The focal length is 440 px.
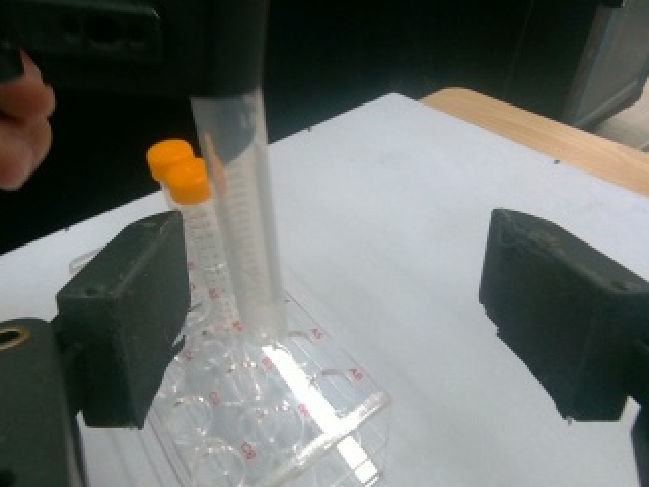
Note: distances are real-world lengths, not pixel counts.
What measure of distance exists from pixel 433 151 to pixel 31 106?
0.359 metres

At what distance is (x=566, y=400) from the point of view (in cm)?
7.6

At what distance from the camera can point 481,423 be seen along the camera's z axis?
0.739 feet

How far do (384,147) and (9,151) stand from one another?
35.7 centimetres

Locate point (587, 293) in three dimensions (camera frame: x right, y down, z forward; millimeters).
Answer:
(41, 8, 71)

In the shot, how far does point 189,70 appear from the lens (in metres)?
0.078

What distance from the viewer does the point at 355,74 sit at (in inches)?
52.51

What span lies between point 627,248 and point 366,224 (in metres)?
0.180

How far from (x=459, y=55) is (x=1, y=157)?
1.432 metres

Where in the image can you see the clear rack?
[280, 406]

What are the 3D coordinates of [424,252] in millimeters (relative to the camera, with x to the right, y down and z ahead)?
(71, 7, 318)

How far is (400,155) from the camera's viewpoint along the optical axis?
0.414m

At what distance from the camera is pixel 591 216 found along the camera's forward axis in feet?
1.106

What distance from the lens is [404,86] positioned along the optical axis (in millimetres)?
1526

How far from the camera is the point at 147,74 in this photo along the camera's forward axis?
0.253ft

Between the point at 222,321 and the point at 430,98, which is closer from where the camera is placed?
the point at 222,321

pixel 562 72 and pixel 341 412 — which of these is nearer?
pixel 341 412

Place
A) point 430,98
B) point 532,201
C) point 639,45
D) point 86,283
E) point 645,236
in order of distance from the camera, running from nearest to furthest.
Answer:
point 86,283
point 645,236
point 532,201
point 430,98
point 639,45
